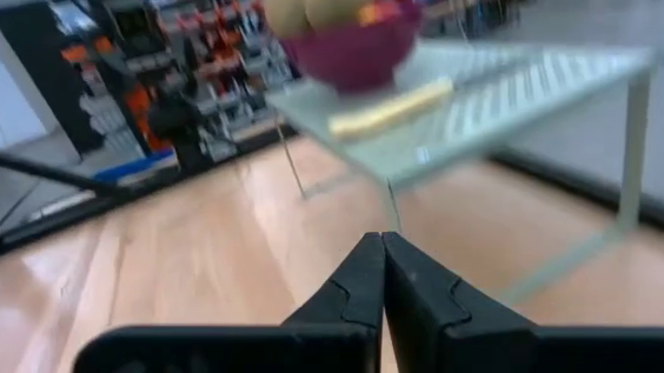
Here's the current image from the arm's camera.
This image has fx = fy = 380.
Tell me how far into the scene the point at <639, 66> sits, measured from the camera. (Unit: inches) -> 10.3 in.
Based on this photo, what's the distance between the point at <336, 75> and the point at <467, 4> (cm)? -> 251.5 cm.
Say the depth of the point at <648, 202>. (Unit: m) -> 0.331 m.
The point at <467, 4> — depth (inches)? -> 95.8 in.
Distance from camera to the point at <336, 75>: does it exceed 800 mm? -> No.
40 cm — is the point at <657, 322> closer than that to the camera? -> Yes.
